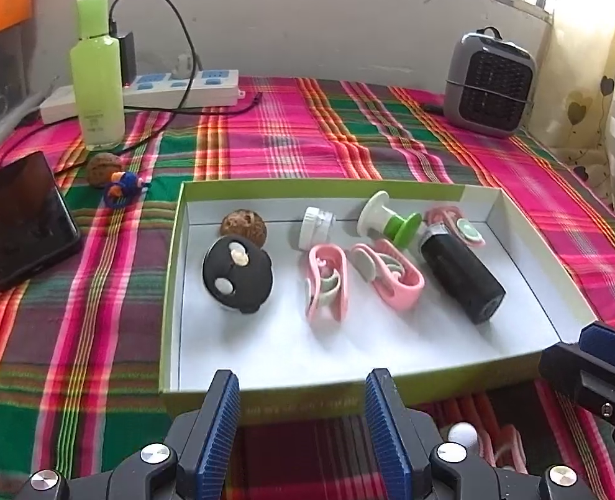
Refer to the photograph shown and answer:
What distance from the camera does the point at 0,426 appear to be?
132mm

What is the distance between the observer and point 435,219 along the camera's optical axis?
0.275m

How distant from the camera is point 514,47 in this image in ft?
1.290

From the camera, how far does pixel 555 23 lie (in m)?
0.558

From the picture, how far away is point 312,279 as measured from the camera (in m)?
0.209

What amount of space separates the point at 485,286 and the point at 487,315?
0.020m

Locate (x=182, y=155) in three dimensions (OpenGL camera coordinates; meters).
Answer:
(-0.112, 0.087, -0.326)

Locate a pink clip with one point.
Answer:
(512, 447)

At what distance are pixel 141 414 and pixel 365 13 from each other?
0.641 m

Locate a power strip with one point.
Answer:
(177, 87)

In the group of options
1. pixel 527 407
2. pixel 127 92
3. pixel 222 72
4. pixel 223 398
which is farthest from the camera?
pixel 222 72

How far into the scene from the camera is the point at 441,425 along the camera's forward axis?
0.168 metres

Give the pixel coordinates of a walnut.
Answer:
[241, 222]

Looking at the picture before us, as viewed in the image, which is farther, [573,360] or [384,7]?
[384,7]

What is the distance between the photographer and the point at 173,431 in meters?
0.084

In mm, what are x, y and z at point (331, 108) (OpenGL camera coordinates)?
(30, 175, -450)

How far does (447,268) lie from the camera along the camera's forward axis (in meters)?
0.222

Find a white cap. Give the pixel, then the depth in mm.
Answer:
(317,227), 230 mm

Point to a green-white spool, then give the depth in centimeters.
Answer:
(389, 224), 24.2 centimeters

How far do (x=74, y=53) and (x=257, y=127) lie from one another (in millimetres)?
201

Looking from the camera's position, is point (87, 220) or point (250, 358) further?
point (87, 220)

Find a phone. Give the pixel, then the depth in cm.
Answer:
(22, 221), 22.9 cm

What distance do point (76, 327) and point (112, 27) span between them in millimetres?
379
